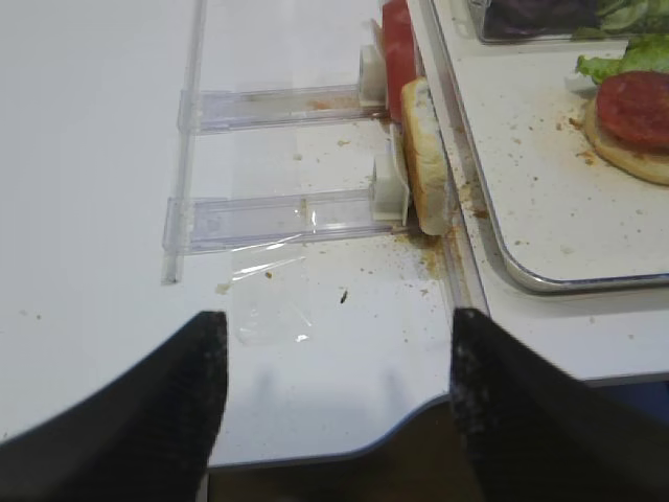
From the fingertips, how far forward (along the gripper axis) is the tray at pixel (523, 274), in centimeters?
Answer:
16.2
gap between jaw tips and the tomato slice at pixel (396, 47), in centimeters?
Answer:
24.7
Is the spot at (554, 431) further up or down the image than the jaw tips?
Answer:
down
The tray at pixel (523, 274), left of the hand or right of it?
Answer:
right
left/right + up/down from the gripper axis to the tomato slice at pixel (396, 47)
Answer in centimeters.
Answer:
3.9 right and 5.7 up
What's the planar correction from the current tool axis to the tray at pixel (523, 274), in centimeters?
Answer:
10.8 right and 6.3 down
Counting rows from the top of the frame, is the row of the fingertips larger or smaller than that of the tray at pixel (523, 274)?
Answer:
larger
